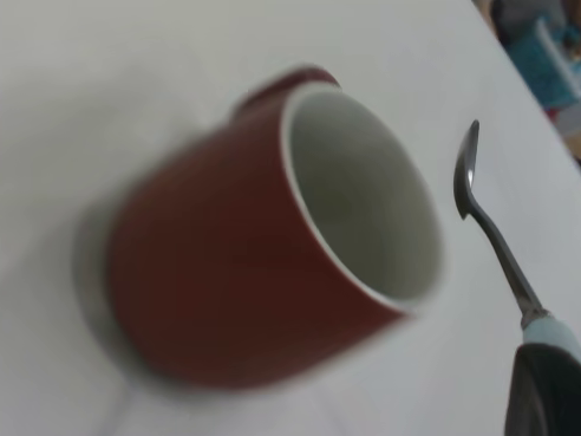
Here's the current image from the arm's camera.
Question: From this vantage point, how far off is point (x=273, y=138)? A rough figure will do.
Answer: Point (x=273, y=138) sits about 20 centimeters away.

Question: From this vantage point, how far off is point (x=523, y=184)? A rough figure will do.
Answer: Point (x=523, y=184) sits about 61 centimeters away.

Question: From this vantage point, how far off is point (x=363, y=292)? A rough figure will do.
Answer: Point (x=363, y=292) sits about 19 centimeters away.

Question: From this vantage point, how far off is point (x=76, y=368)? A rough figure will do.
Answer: Point (x=76, y=368) sits about 22 centimeters away.

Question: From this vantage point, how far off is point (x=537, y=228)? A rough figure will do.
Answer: Point (x=537, y=228) sits about 59 centimeters away.

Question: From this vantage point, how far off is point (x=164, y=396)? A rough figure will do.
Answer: Point (x=164, y=396) sits about 24 centimeters away.

